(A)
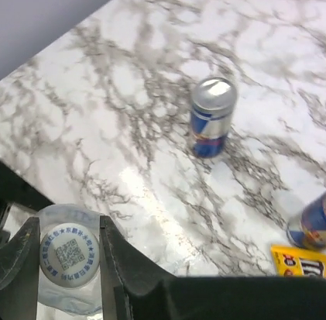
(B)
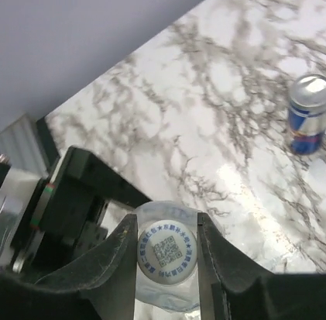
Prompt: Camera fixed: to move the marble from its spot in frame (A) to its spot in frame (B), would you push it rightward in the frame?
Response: yes

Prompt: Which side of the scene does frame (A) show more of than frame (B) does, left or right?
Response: right

